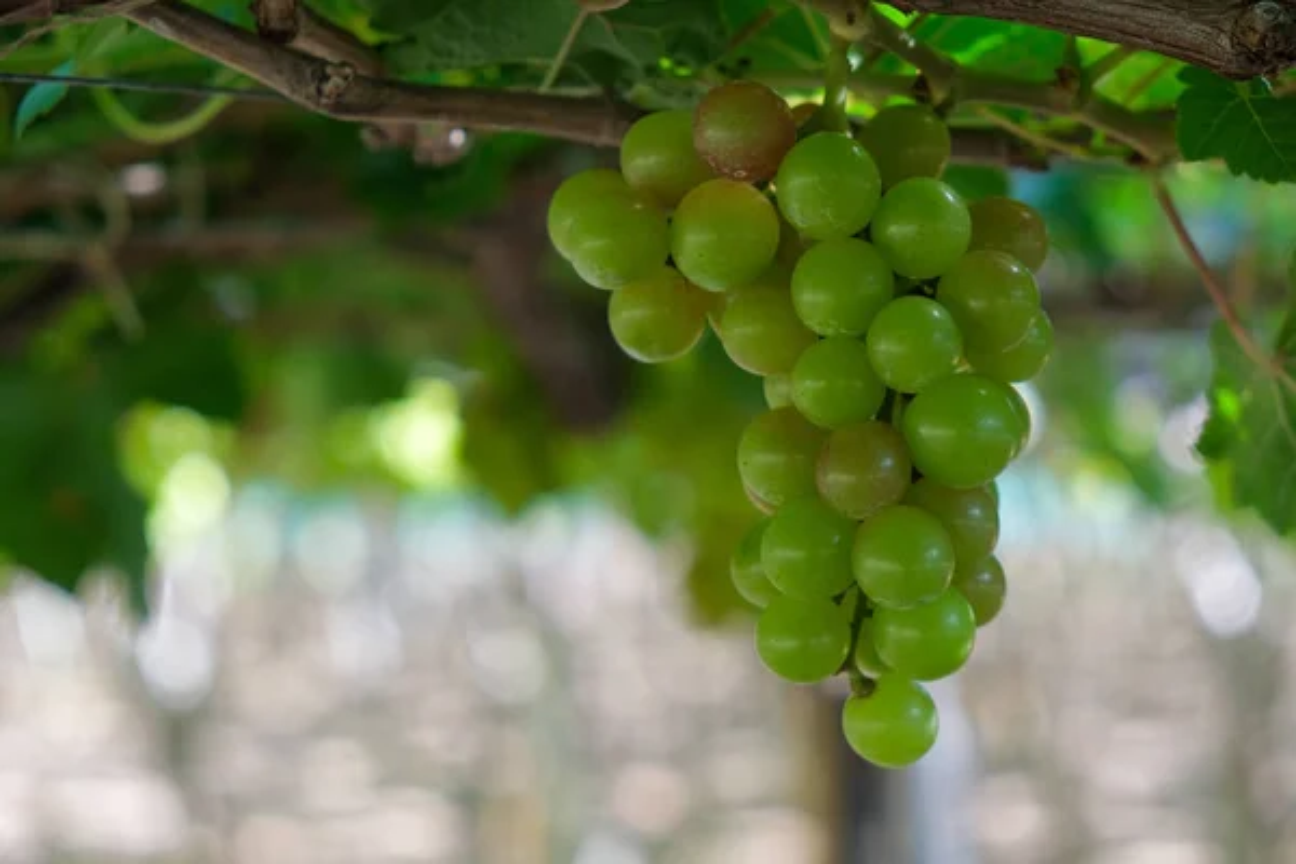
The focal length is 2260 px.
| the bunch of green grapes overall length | 139 mm |
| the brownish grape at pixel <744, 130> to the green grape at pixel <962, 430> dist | 75 mm |
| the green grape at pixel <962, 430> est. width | 23 mm |
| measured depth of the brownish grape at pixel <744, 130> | 455 mm |
